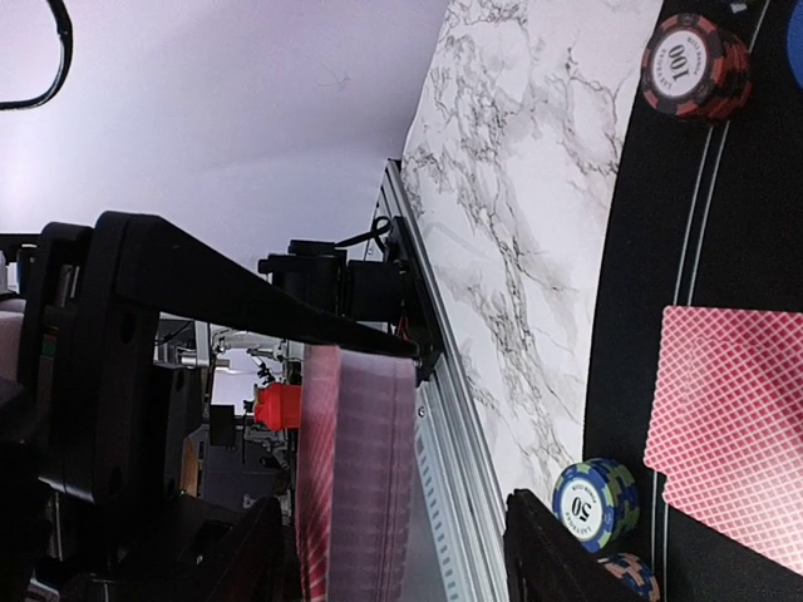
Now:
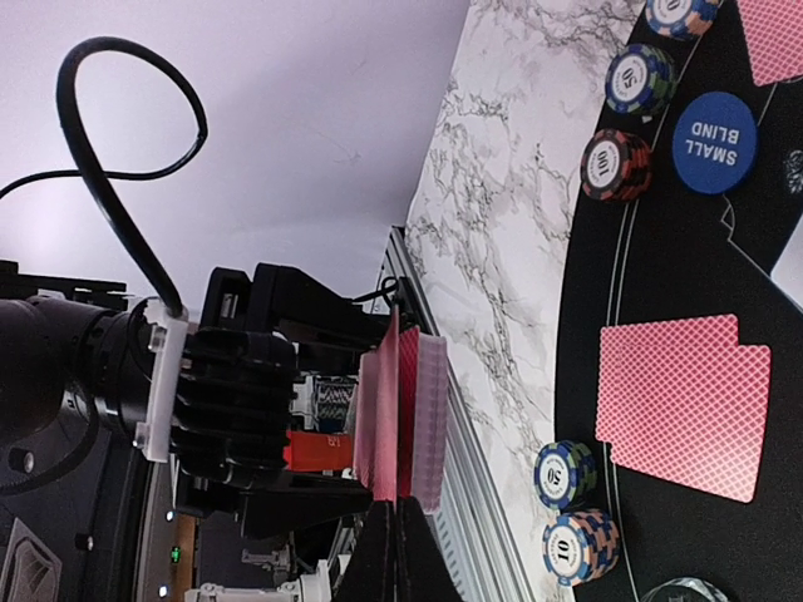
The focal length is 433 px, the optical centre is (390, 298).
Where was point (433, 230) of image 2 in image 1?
[432, 161]
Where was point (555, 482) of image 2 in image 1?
[581, 516]
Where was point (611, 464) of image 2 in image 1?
[662, 503]
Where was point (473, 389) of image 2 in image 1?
[477, 361]
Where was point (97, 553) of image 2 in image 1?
hidden
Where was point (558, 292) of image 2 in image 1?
[599, 247]
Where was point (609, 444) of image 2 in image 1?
[662, 475]
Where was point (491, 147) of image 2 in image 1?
[504, 58]
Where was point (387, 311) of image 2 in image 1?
[380, 256]
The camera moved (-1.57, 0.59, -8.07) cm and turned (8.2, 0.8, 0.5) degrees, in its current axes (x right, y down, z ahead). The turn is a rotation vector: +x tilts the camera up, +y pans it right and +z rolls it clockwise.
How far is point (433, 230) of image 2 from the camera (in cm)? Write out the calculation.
Match in image 1: (432, 161)
Lens distortion: small
Without the rotation = (432, 161) rotated by (-8.2, -0.8, -0.5) degrees = (424, 226)
Disparity in x = 424 − 433 = -9 px, too small to triangulate
Estimated depth ≈ 50.2 cm
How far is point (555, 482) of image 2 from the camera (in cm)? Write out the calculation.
Match in image 1: (581, 516)
Lens distortion: too large to triangulate
Estimated depth ≈ 21.7 cm
